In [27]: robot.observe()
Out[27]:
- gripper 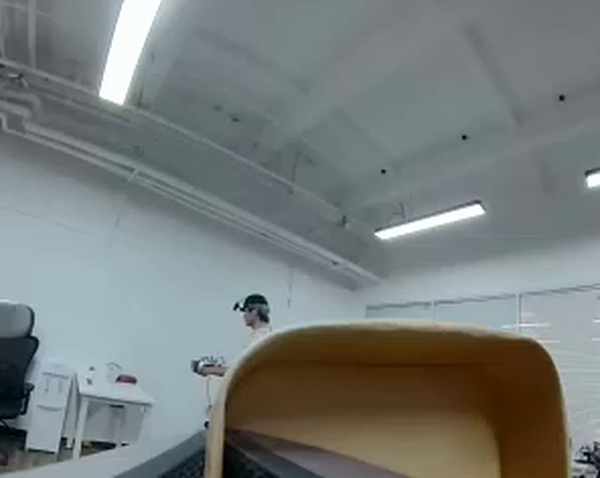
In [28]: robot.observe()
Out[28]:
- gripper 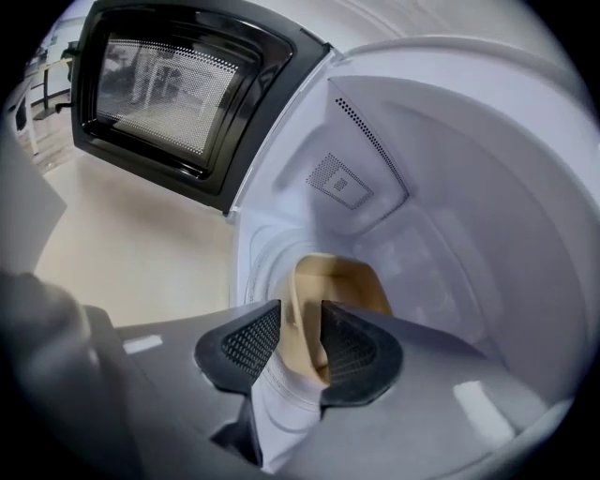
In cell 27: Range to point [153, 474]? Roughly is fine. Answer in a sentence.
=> The distance from the camera to point [153, 474] comes out to 6cm.
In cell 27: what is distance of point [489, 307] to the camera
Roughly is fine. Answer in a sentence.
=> The scene depth at point [489, 307] is 369cm.
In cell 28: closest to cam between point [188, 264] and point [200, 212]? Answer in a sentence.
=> The nearer to the camera, of point [188, 264] and point [200, 212], is point [188, 264].
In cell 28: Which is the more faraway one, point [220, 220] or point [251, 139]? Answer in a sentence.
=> Of point [220, 220] and point [251, 139], the one with the larger depth is point [220, 220].
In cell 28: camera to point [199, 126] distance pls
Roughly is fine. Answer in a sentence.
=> Point [199, 126] sits 12cm from the camera.
